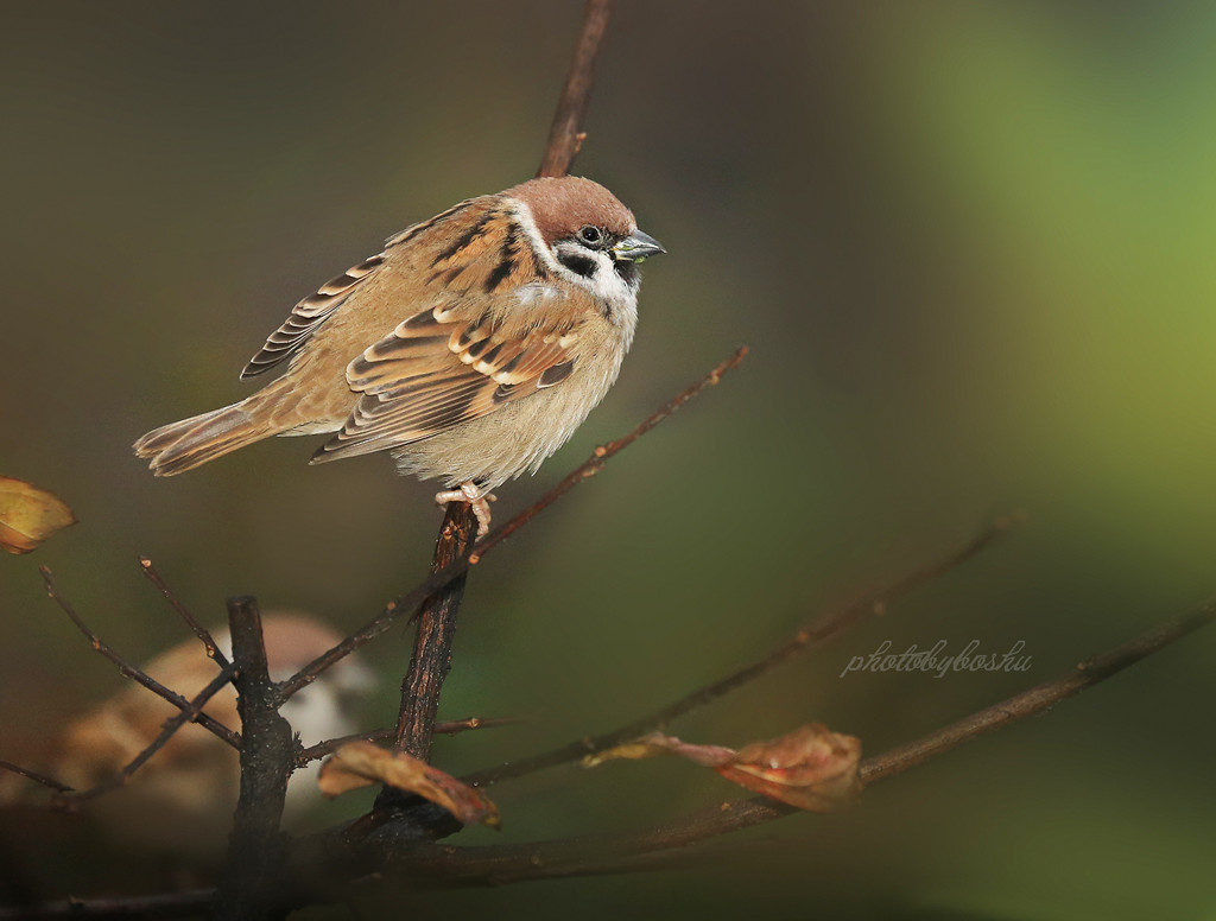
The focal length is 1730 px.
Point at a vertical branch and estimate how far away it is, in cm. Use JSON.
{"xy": [434, 637], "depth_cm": 41.3}
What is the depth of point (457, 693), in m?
0.42
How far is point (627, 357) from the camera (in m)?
0.51
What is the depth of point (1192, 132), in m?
0.45
